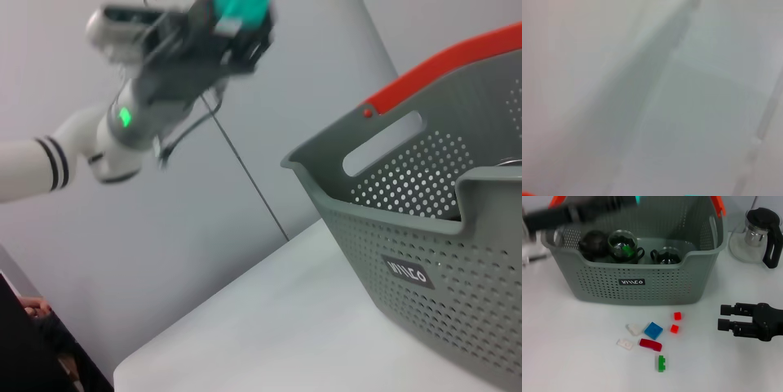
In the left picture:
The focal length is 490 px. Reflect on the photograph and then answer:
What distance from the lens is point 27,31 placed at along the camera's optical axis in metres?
0.753

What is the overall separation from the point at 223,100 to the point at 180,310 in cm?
38.0

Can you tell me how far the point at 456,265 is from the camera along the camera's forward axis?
297 millimetres

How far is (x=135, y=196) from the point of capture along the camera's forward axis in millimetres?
835

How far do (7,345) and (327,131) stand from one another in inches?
22.03

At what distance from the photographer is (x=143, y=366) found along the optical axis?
736mm

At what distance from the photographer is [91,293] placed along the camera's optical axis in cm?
83.6

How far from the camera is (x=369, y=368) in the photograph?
18.08 inches

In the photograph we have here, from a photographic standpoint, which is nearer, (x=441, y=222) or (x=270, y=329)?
(x=441, y=222)

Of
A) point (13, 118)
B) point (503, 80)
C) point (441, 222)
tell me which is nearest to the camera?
point (441, 222)

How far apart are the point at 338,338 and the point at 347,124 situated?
0.230m

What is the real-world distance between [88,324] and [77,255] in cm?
12.0

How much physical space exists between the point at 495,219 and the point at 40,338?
720mm

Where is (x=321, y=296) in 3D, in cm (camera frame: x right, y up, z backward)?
(6.9, -12.4, -62.5)

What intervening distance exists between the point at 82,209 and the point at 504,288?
0.692 meters

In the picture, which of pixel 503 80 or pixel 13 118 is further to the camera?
pixel 13 118

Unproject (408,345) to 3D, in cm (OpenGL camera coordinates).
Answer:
(13.1, -13.6, -45.8)

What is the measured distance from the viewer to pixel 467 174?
0.769 feet

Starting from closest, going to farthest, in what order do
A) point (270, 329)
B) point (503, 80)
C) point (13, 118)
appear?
point (503, 80)
point (270, 329)
point (13, 118)

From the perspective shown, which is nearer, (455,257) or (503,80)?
(455,257)

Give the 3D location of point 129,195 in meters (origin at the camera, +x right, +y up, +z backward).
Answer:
(-0.230, 0.006, -0.832)

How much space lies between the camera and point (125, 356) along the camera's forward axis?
865 millimetres

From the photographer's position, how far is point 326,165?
527 millimetres
